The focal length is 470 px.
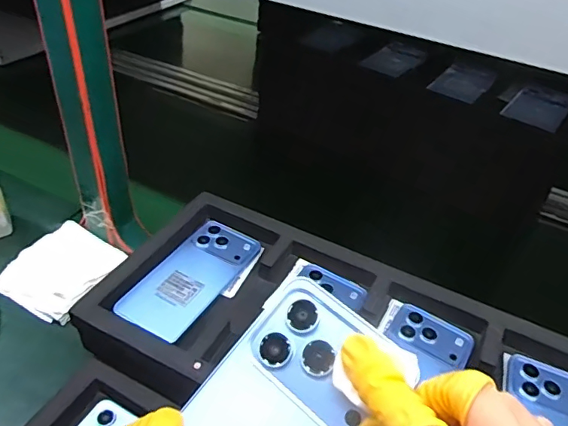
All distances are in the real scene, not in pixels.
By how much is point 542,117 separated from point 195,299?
0.54 meters

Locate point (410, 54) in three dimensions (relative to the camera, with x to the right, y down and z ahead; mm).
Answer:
(206, -258, 775)

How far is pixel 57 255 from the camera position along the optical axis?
59.0 centimetres

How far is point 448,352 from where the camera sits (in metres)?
0.45

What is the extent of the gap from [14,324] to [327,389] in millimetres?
447

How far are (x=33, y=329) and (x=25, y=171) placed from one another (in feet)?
1.56

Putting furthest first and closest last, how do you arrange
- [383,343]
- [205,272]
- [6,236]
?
1. [6,236]
2. [205,272]
3. [383,343]

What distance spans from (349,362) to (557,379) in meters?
0.34

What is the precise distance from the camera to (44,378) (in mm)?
471

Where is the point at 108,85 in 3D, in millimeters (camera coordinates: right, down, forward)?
(-187, -136, 503)

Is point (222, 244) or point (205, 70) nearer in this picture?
point (222, 244)

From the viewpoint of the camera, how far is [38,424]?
40.8cm

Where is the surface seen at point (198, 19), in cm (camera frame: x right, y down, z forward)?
(-25.9, -58.7, 143.9)

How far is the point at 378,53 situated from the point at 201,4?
97.7 cm

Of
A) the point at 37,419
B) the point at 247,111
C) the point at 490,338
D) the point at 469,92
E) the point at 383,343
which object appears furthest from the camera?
the point at 247,111

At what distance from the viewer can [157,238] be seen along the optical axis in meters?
0.51

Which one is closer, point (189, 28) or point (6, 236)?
point (6, 236)

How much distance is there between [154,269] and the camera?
0.49m

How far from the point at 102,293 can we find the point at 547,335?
42.9 cm

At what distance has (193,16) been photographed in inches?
56.92

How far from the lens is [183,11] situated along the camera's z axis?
4.902 feet

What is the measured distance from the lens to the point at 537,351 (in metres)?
0.46

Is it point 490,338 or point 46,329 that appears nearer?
point 490,338
